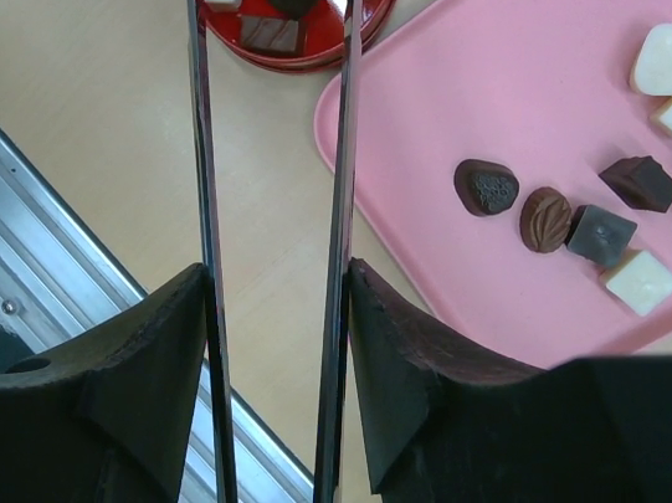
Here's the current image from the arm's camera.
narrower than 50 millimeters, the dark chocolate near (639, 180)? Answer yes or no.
yes
